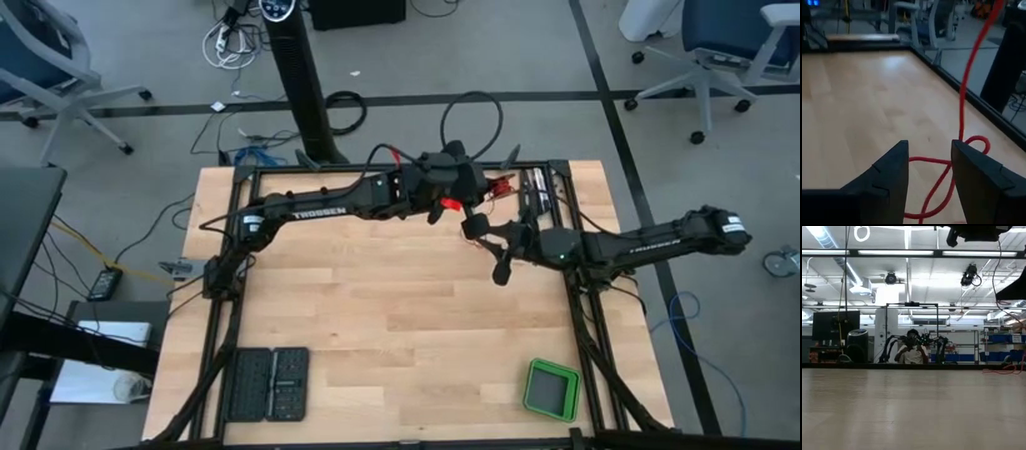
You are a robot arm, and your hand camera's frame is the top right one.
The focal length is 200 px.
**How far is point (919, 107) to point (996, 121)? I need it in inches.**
6.6 in

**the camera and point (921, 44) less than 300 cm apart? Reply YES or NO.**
YES

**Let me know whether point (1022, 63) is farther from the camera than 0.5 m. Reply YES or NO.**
YES

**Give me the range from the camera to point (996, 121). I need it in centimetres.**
43.2 cm

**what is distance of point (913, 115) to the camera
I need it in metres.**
0.423 m

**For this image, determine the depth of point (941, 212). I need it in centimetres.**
26.1 cm

